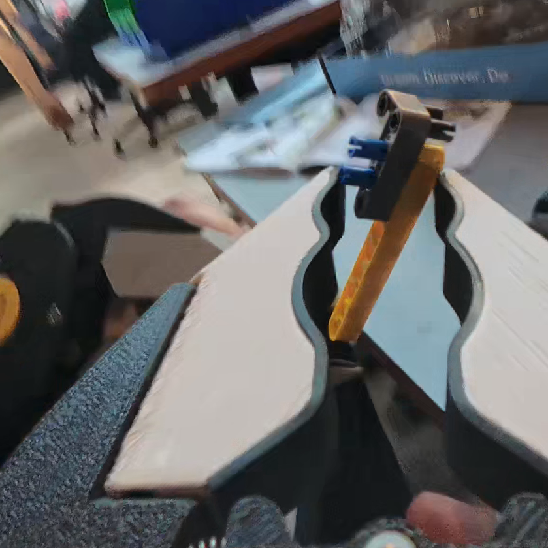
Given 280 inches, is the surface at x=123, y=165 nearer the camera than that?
yep
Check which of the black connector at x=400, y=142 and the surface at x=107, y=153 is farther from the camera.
The surface at x=107, y=153 is the more distant one.
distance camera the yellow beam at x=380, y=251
Close to 13.7 centimetres.
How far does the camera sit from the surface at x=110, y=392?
Roughly 8.3 centimetres.
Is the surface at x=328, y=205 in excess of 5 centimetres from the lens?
yep
